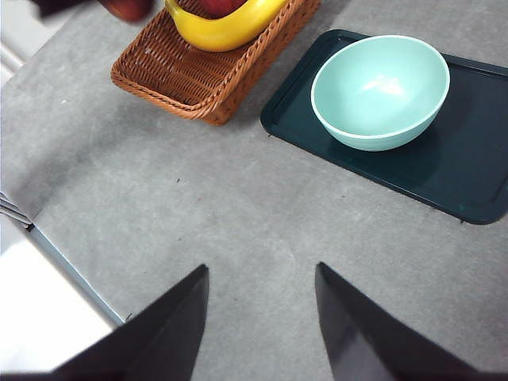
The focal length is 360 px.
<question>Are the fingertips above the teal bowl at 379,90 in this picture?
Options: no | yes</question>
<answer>no</answer>
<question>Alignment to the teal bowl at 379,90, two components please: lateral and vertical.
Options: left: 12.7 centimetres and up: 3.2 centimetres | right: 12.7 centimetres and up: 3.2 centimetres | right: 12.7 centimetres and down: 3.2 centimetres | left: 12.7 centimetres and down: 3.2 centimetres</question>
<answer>right: 12.7 centimetres and up: 3.2 centimetres</answer>
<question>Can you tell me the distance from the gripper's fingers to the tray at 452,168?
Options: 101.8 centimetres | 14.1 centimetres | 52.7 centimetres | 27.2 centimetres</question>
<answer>27.2 centimetres</answer>
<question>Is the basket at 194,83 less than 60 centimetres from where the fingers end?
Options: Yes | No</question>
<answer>Yes</answer>
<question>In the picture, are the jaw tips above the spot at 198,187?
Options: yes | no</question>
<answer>no</answer>
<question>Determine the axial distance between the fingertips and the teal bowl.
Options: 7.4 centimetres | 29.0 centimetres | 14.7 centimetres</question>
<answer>29.0 centimetres</answer>
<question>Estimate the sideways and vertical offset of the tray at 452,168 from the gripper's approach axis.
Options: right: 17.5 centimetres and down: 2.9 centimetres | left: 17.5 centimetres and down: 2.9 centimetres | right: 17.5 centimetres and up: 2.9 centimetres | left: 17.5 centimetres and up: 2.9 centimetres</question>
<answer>right: 17.5 centimetres and down: 2.9 centimetres</answer>
